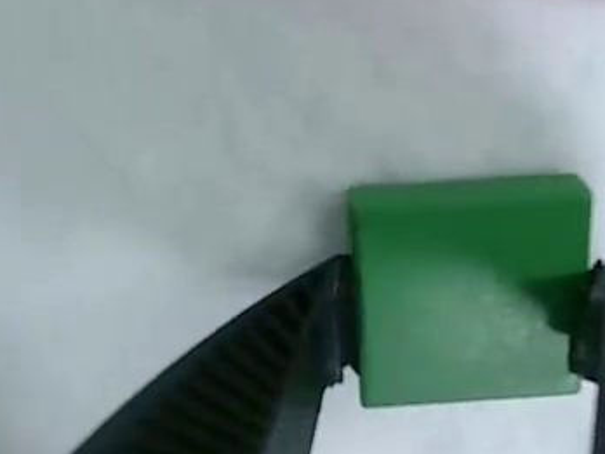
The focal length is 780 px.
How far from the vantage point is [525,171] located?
11.2cm

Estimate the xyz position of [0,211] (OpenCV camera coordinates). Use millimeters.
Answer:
(-43, -2, 120)

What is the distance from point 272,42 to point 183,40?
12 mm

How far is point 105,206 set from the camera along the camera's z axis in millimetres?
119

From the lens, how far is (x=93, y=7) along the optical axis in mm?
107

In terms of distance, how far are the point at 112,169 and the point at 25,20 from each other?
23 mm

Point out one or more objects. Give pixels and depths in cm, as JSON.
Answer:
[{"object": "green square", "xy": [465, 265], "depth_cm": 11.1}]

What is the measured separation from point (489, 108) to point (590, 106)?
15mm

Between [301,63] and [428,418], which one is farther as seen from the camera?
[428,418]

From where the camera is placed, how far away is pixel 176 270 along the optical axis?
4.80 inches

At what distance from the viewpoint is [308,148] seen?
0.371 ft

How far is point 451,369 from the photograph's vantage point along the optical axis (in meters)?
0.118

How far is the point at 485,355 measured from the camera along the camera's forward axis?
0.117 meters

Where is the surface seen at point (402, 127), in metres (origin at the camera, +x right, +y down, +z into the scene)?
(0.014, -0.014, 0.111)

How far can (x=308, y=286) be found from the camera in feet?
0.376

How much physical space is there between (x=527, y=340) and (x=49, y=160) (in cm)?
7.4
